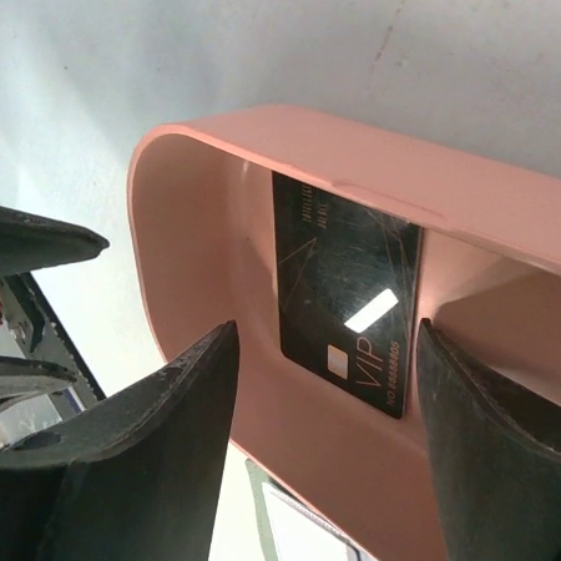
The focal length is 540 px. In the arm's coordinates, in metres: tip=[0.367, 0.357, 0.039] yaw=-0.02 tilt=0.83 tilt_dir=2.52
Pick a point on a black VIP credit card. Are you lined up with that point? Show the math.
Black VIP credit card: pixel (348, 247)
Where the gripper would land, going straight down: (369, 308)
Offset right in the picture ~ -0.008 m
Offset up in the picture ~ 0.018 m
Picture right, in the arm's axes = (cos(yaw), sin(yaw)) = (cos(-0.02), sin(-0.02)) = (1.000, -0.020)
Picture up, in the arm's axes = (-sin(yaw), cos(yaw)) = (0.020, 1.000)
Move = offset right * picture right + offset up * picture up = -0.008 * (1.000, -0.020) + 0.018 * (0.020, 1.000) = (-0.008, 0.018) m
Goal = tip + move = (0.367, 0.357) + (-0.008, 0.018) = (0.359, 0.375) m
Length of the move = sqrt((-0.008)**2 + 0.018**2) = 0.01970 m
Lined up (within 0.02 m)? 0.01970 < 0.02, so yes
